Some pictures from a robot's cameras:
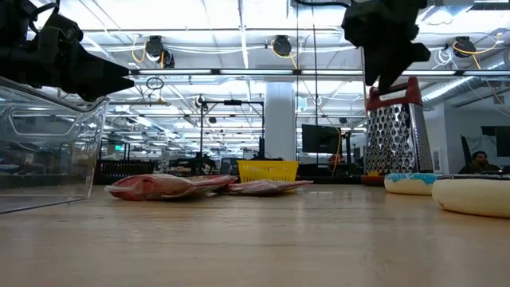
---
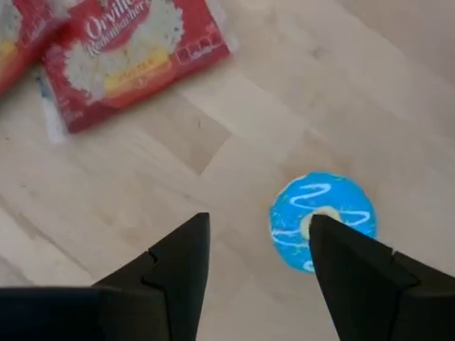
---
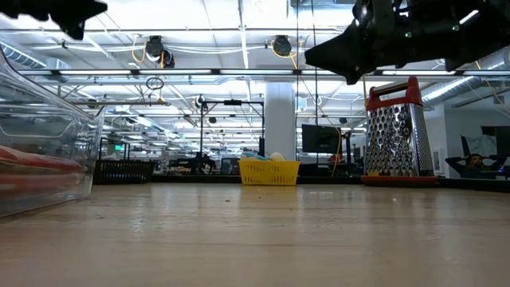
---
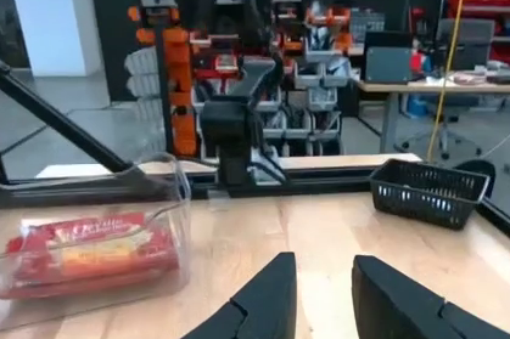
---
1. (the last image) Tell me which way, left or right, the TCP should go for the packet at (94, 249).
left
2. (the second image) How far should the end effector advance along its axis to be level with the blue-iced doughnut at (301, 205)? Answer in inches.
4.9 inches
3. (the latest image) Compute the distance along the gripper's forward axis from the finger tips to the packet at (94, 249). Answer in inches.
9.4 inches
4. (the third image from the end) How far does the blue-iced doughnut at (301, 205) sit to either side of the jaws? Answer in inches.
1.9 inches right
